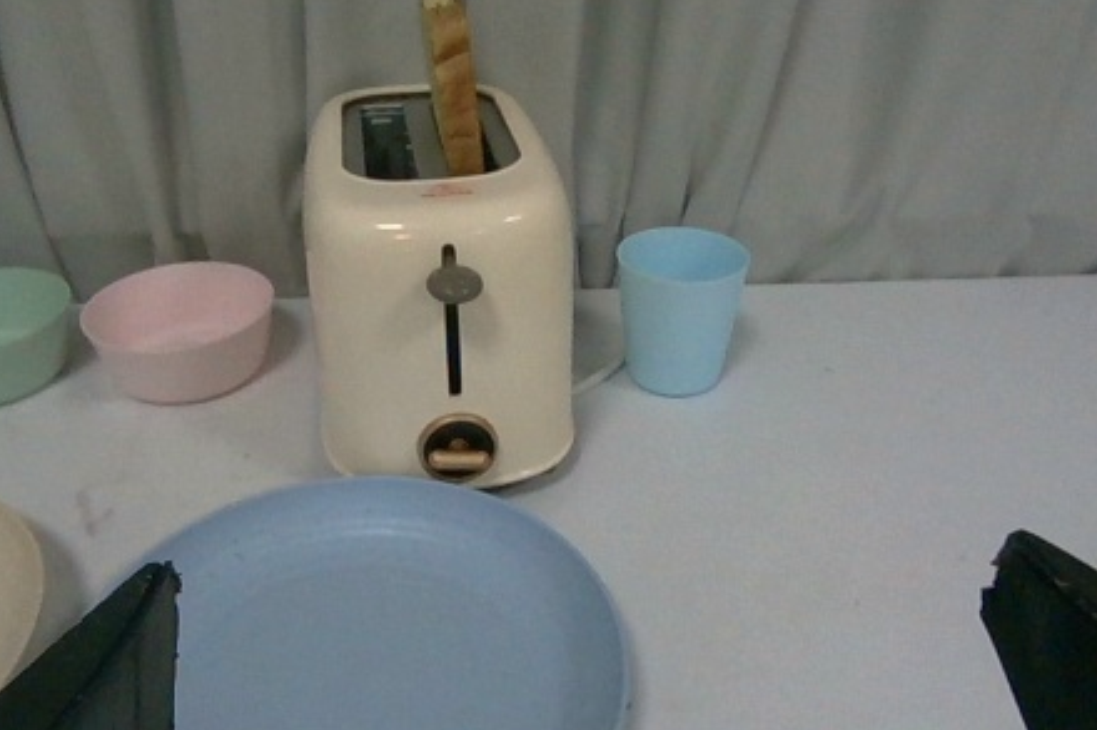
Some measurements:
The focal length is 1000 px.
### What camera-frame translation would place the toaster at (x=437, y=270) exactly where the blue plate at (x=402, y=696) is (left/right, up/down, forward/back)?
0.5 inches to the left, 6.9 inches down, 1.3 inches back

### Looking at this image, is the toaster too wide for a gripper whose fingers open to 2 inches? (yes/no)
Yes

